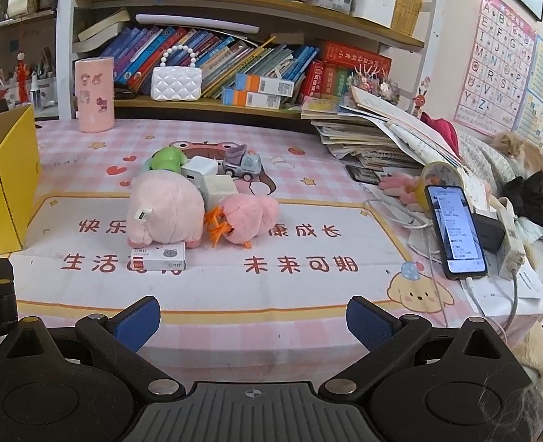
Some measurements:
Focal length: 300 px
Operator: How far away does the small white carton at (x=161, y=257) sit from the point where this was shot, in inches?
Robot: Around 10.9 in
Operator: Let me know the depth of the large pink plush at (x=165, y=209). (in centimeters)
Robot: Around 26.0 cm
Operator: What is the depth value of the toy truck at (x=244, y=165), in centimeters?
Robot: Around 45.7 cm
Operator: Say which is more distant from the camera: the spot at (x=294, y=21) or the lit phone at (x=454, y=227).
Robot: The spot at (x=294, y=21)
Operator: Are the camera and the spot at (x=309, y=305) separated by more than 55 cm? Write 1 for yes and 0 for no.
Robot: 0
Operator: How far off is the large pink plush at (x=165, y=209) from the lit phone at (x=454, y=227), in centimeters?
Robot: Around 39.0 cm
